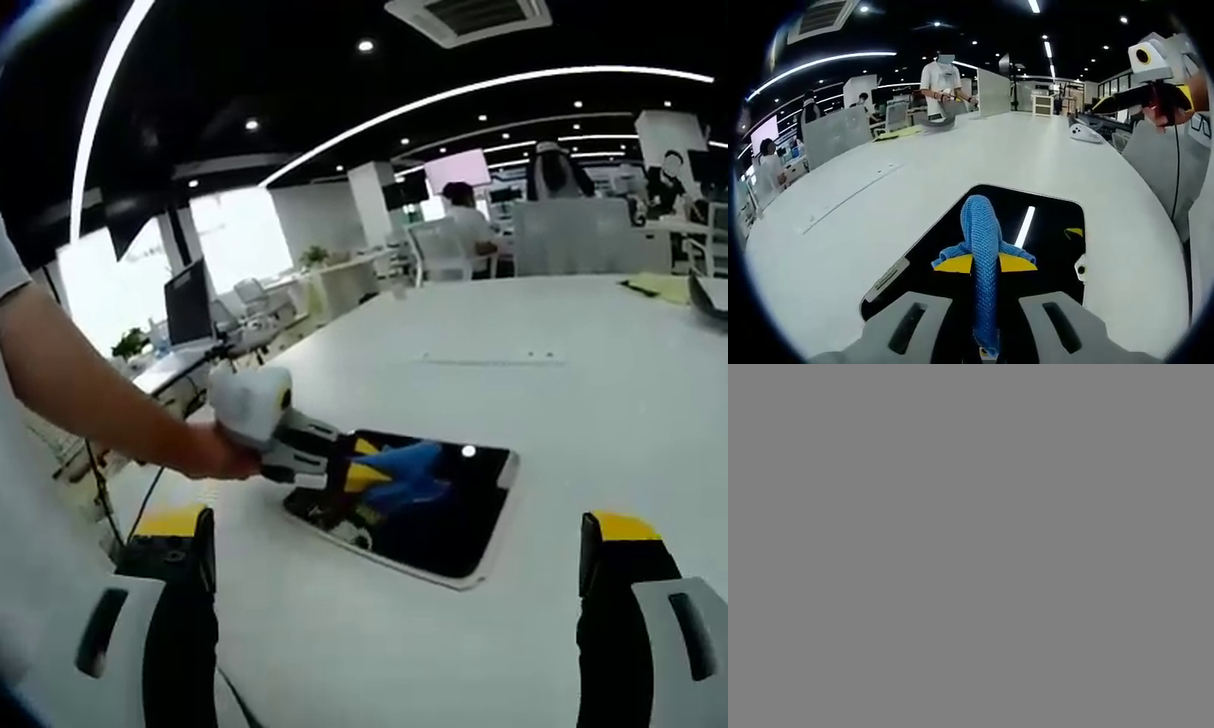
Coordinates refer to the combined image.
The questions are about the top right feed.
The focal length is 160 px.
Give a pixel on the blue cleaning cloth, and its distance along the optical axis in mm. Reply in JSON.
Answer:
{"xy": [982, 250], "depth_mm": 102}

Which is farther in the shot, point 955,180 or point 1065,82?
point 1065,82

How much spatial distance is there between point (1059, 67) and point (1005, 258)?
6.770 m

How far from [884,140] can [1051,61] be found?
19.862 feet

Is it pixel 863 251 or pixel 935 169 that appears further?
pixel 935 169

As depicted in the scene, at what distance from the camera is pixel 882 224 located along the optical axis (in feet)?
0.576

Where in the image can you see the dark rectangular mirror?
[1025,226]

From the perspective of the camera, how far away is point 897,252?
0.140 metres

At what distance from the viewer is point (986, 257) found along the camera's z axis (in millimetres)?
97

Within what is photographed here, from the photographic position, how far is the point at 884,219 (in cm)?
18.5

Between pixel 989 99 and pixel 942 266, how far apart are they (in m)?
1.234

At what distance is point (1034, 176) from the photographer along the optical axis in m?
0.270

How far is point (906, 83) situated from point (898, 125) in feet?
13.397

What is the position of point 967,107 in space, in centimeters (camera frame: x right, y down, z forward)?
(-14.6, -88.5, 166.2)

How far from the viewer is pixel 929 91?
129.0 cm

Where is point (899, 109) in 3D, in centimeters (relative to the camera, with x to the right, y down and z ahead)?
(-131.1, -122.4, 213.9)

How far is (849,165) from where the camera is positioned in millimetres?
413

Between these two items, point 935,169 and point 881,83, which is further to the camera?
point 881,83

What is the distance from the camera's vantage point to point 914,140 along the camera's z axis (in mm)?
591
